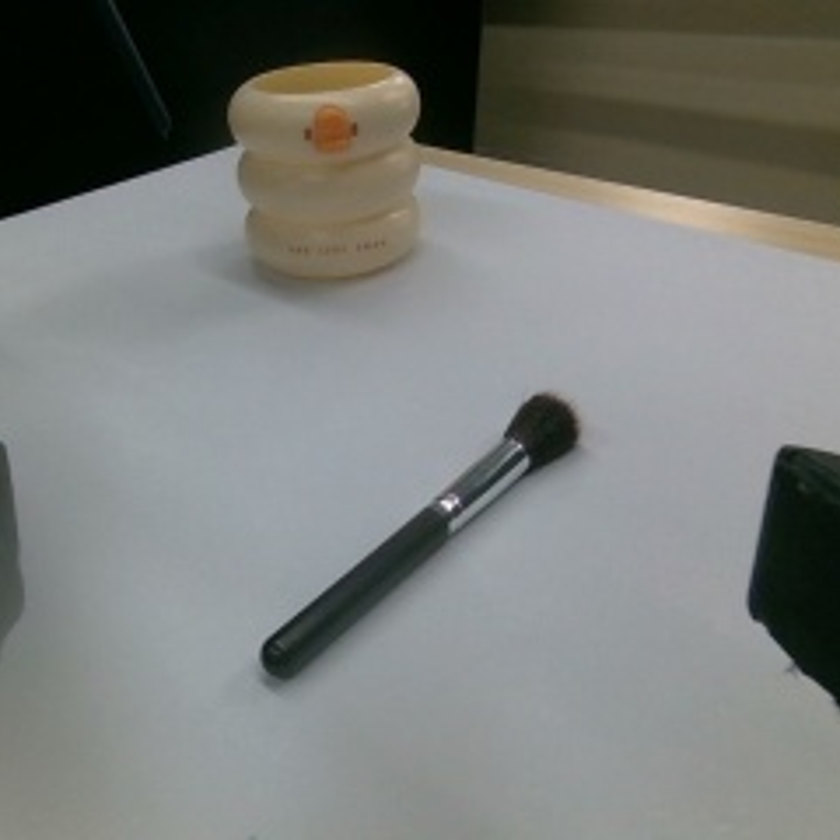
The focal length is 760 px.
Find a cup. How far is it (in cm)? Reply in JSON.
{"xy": [323, 117], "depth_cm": 36.5}
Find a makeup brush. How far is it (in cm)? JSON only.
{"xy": [540, 439], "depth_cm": 27.0}
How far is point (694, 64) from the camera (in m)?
1.39
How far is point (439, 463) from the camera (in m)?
0.28
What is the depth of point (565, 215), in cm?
47.1
